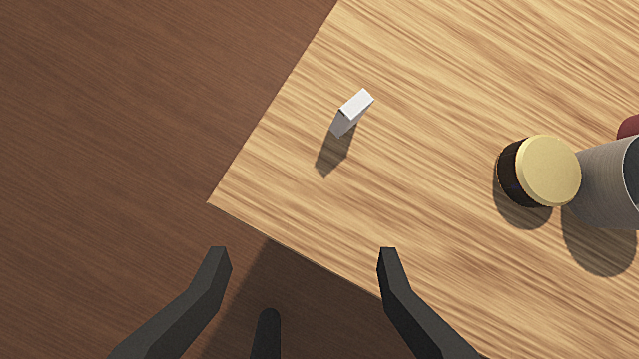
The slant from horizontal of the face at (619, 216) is 88 degrees.
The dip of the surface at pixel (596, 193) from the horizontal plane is 88 degrees.
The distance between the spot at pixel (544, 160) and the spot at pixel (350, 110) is 234 mm.
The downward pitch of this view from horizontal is 77 degrees.
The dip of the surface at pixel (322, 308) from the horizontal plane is 0 degrees.
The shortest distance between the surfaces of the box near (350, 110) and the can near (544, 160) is 180 mm.
